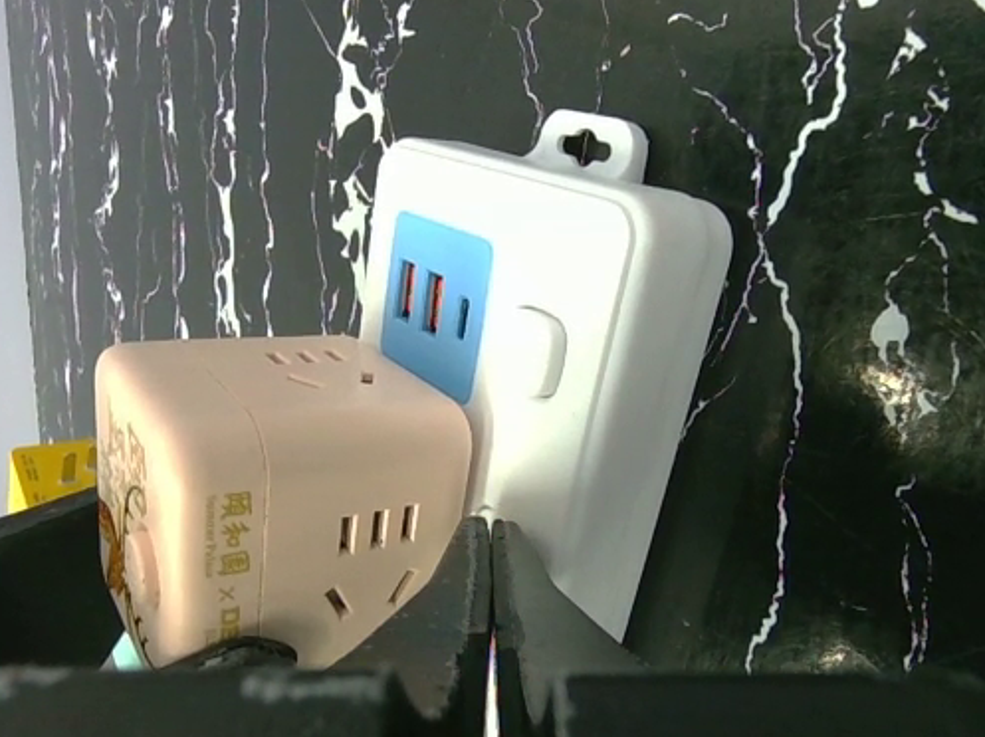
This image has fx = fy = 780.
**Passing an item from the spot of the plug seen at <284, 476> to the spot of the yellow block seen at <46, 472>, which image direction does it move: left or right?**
left

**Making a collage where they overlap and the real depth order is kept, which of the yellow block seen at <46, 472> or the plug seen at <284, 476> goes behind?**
the yellow block

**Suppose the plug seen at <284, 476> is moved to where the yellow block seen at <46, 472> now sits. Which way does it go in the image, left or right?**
left

